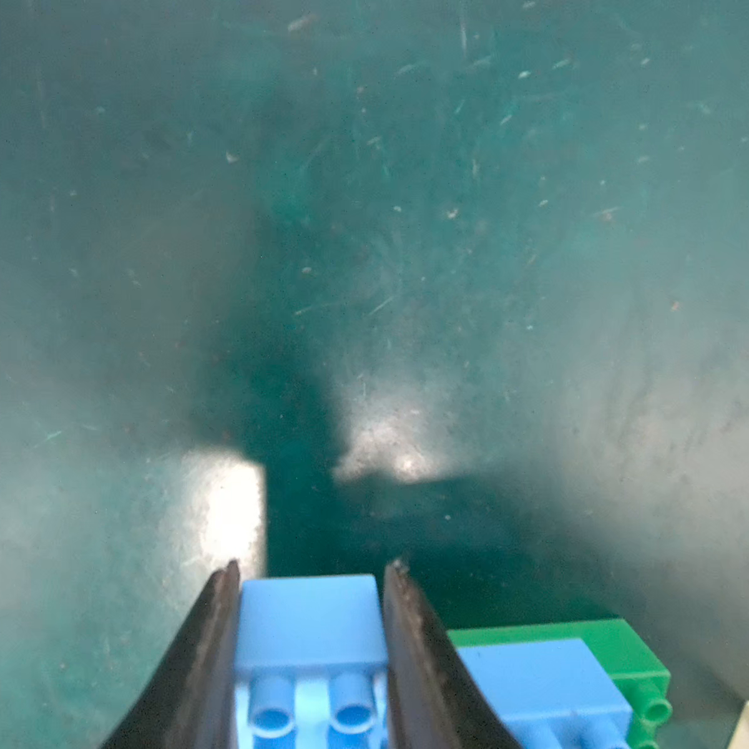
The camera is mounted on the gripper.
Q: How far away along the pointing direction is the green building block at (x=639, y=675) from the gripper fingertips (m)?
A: 0.007 meters.
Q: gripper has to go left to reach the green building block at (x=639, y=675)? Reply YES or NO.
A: NO.
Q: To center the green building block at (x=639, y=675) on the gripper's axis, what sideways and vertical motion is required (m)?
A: Right by 0.093 meters / down by 0.041 meters.
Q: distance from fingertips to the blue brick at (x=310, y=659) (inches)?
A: 0.6 inches.
